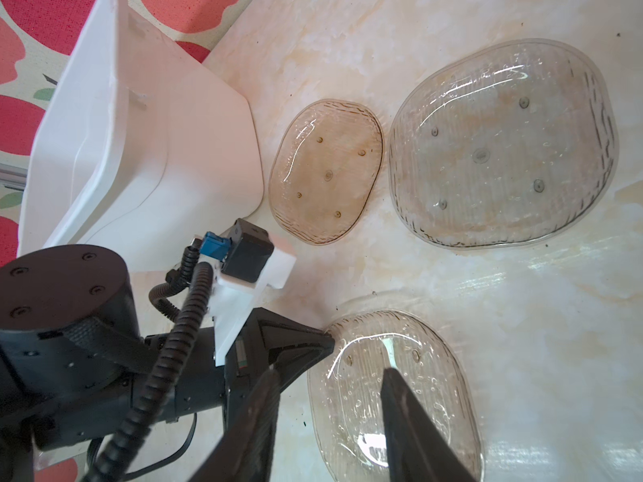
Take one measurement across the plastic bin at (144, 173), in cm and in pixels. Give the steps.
Real size: about 33.0 cm
Edges: (41, 122), (259, 154)
Size in the image = sqrt((259 - 41)^2 + (154 - 122)^2) = 220 px
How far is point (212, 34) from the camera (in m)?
0.523
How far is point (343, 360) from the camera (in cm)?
26.6
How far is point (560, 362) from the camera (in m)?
0.177
